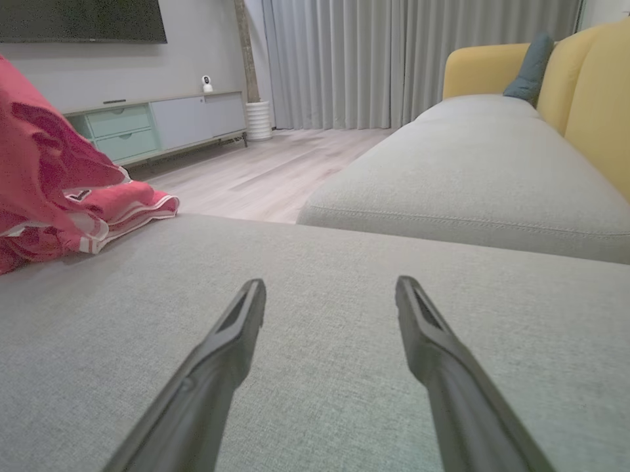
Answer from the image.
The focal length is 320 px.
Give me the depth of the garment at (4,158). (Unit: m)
0.286
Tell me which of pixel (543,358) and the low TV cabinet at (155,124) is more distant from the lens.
low TV cabinet at (155,124)
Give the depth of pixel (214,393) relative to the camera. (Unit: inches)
2.7
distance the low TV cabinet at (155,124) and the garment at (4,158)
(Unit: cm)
229.4
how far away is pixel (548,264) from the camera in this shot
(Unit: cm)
27.5
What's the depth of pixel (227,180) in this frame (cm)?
212.6
